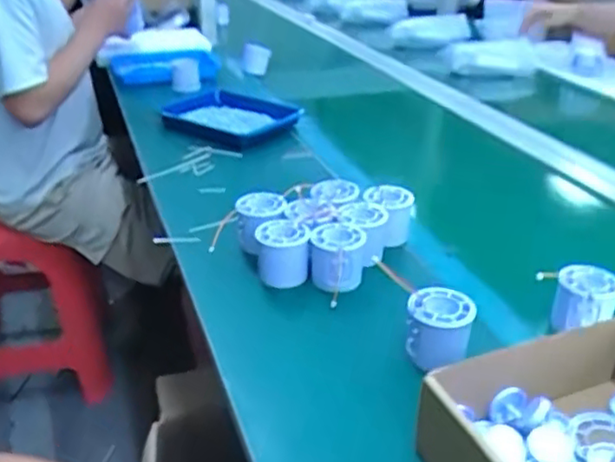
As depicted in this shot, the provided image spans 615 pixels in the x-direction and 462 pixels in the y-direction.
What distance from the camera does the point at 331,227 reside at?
65.4cm

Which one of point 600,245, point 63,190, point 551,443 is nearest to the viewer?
point 551,443

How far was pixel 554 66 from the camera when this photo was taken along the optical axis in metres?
1.471

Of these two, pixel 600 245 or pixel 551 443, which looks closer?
pixel 551 443

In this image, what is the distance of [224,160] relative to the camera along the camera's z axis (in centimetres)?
91.2

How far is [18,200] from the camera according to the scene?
1180 millimetres

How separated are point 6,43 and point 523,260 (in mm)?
1013

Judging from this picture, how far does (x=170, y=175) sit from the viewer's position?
0.902m

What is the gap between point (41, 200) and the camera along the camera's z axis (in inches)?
46.62

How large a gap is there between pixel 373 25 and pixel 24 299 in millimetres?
1219

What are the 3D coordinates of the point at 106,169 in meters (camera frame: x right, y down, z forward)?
(-0.402, -0.122, 1.271)

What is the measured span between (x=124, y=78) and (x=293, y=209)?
2.349 feet

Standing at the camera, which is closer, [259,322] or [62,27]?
[259,322]

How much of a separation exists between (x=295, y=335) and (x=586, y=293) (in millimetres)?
268

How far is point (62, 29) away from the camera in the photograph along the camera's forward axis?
3.843 feet

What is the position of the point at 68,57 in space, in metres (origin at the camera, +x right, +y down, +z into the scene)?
(-0.467, -0.338, 1.242)

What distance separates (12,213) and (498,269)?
0.977 meters

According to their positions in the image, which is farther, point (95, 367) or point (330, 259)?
point (95, 367)

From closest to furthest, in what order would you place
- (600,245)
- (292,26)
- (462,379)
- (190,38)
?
(462,379)
(600,245)
(190,38)
(292,26)

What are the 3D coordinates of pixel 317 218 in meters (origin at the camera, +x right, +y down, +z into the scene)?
(0.011, -0.013, 0.664)

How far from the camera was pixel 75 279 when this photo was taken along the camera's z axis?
4.631 ft

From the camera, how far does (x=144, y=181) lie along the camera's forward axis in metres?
0.896

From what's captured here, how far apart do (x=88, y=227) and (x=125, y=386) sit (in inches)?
15.49
